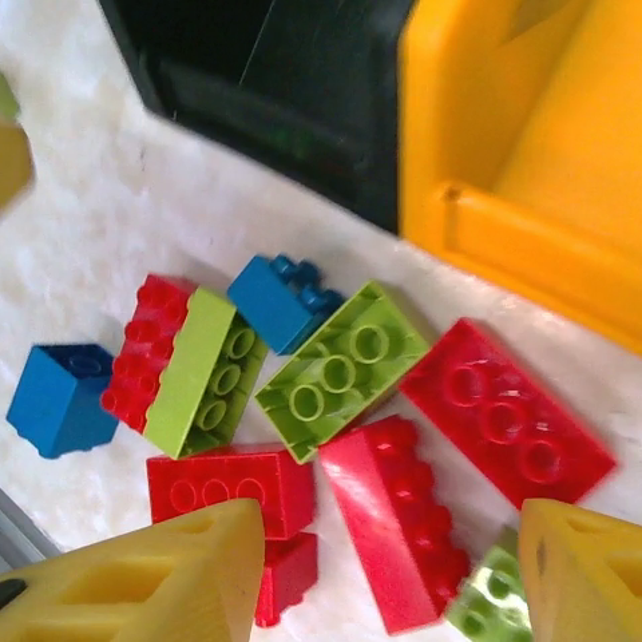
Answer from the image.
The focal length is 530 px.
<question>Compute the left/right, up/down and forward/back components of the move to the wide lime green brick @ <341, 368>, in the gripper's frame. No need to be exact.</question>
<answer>Left 2cm / down 2cm / forward 9cm.</answer>
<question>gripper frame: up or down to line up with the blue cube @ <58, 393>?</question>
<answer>Down.</answer>
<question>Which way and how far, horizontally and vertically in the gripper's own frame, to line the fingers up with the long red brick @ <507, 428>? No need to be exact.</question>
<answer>Right 4cm / down 3cm.</answer>
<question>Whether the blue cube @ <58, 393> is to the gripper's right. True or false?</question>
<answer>False.</answer>
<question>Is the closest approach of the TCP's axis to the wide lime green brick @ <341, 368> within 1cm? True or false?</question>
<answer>False.</answer>
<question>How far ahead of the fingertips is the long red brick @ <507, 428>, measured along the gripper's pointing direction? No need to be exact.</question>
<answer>6cm.</answer>
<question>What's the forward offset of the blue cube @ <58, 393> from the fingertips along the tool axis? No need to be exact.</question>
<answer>12cm.</answer>
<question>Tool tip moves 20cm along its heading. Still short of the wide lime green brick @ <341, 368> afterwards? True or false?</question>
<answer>False.</answer>
